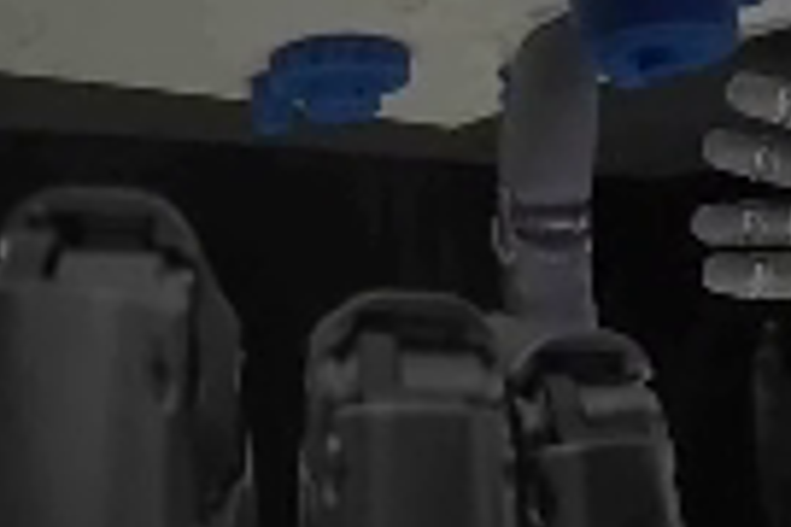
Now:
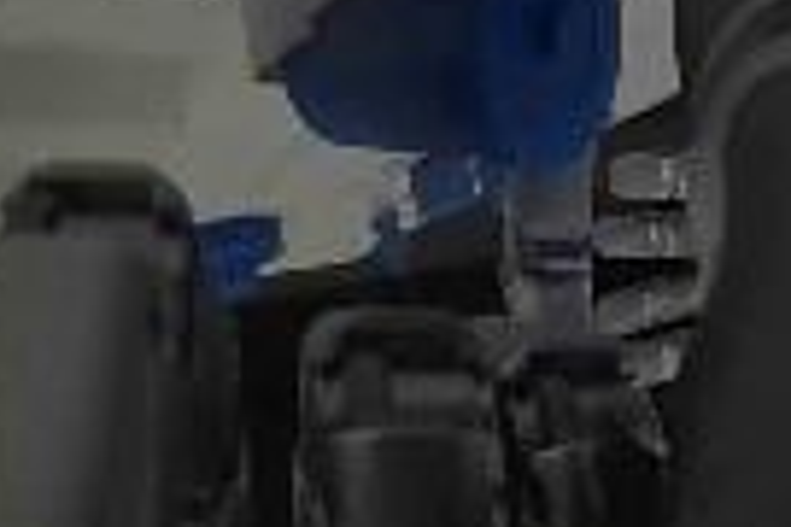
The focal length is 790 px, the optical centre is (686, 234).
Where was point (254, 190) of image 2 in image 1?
[402, 7]
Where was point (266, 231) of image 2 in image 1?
[395, 57]
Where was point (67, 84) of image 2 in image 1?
out of view
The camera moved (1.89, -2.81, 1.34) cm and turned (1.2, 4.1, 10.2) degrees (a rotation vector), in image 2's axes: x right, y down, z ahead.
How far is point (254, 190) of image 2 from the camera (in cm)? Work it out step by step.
In image 1: (402, 7)
Lens distortion: too large to triangulate
Depth ≈ 26.0 cm
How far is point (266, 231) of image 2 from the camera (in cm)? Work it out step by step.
In image 1: (395, 57)
Lens distortion: too large to triangulate
Depth ≈ 29.4 cm
